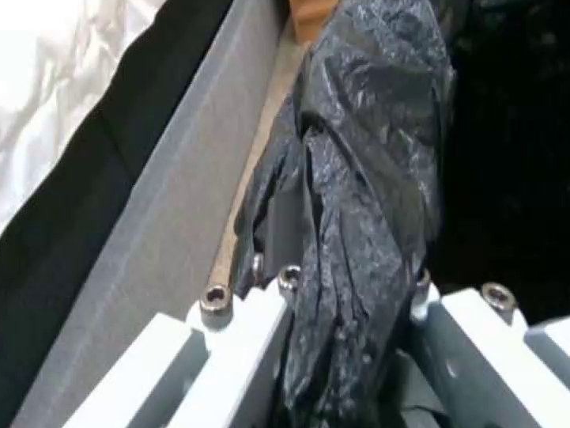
camera-to-trash bin at column 389, row 142 distance	107 millimetres
the point at column 304, row 1 depth estimate	1122 millimetres
additional distance the point at column 189, row 49 beyond the point at column 415, row 20	587 millimetres
the point at column 247, row 349 camera depth	82 millimetres
far object the point at column 93, row 6 vs the point at column 307, row 33	the point at column 307, row 33
the point at column 43, row 202 z distance from camera	404 millimetres
